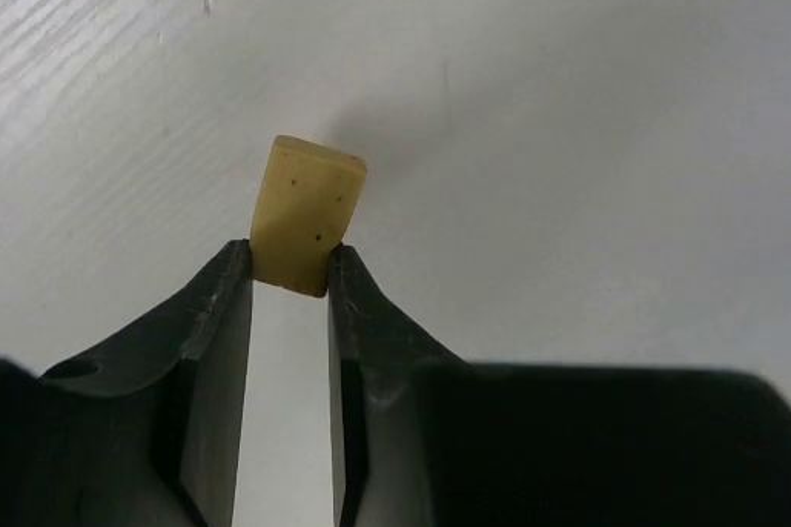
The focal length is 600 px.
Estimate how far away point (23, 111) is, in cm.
16.7
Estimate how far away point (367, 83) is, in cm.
16.5
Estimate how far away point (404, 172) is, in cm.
17.3
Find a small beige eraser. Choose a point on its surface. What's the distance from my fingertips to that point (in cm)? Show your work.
Where the fingertips would meet: pixel (287, 256), depth ≈ 14.9 cm
Small beige eraser: pixel (311, 211), depth ≈ 13.6 cm
Ahead = object depth - fingertip depth = 13.6 - 14.9 = -1.3 cm
Right of the fingertips ≈ 0.6 cm
Down from the fingertips ≈ -1.2 cm
Distance = √(ahead² + right² + down²) = √((-1.3)² + 0.6² + (-1.2)²) = 1.9 cm
